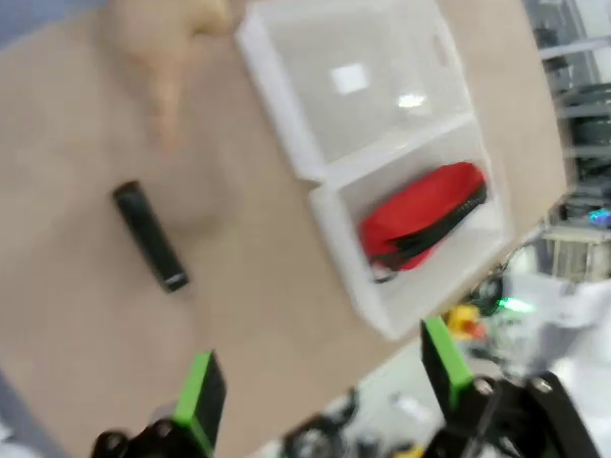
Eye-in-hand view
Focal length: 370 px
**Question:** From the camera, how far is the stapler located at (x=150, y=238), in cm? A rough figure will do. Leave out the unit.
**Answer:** 33

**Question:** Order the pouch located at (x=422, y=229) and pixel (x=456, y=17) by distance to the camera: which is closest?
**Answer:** pouch located at (x=422, y=229)

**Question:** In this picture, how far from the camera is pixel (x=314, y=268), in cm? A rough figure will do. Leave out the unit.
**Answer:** 47

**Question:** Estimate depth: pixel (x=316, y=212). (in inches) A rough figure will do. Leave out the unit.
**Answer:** 18

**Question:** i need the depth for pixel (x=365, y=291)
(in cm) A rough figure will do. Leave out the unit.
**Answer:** 42

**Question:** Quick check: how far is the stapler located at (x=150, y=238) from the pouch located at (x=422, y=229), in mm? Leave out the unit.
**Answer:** 303

